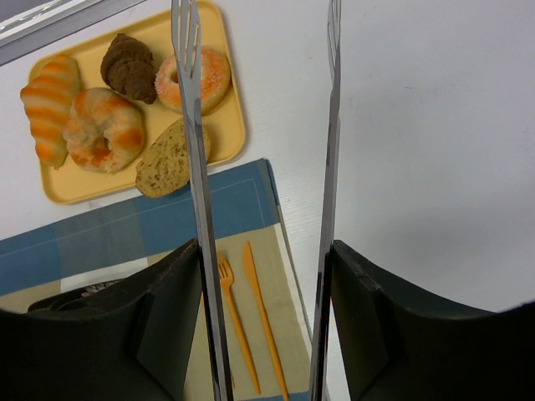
If the sugared doughnut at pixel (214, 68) were spun around to face directly toward the brown croissant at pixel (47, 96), which side of the picture would it be facing, right or left? Answer: left
If the aim is to nudge the brown croissant so it ends up further from the sugared doughnut, should the gripper contact the brown croissant on its right or left side from the camera's perspective? Answer: right
